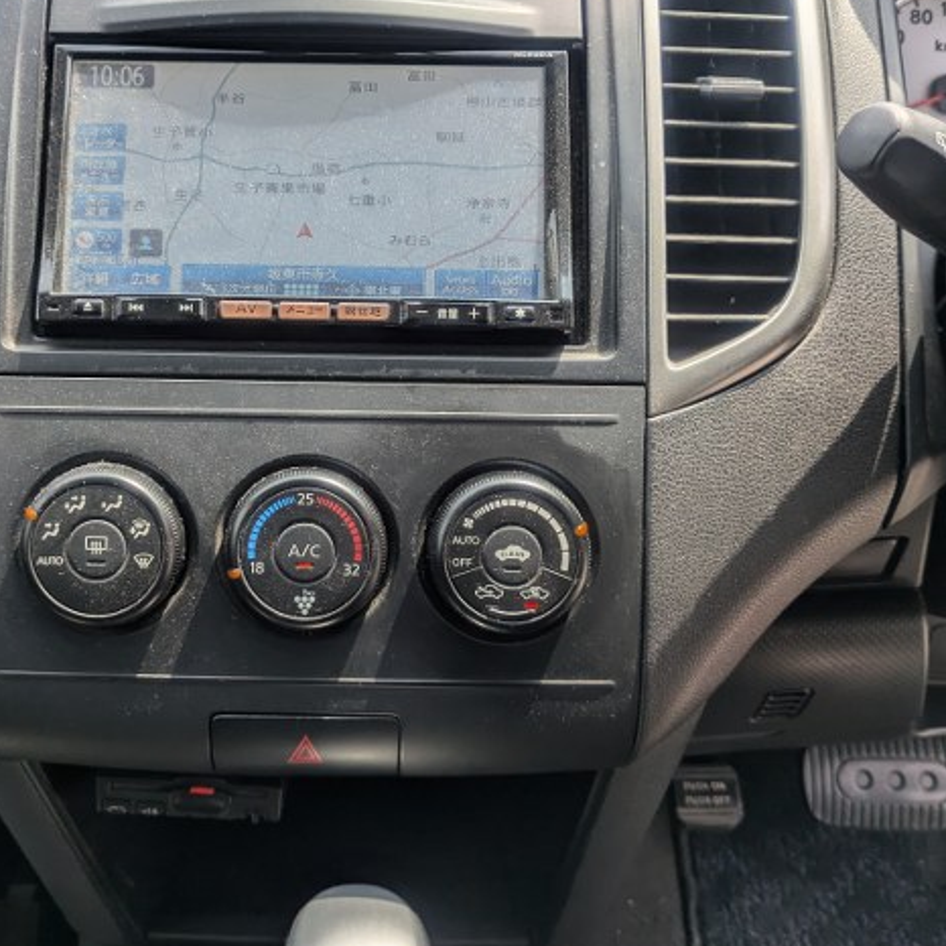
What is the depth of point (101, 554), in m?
0.358
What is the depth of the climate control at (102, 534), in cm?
36.9
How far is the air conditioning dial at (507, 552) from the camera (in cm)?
36.8
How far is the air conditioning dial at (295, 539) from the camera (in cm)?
36.9
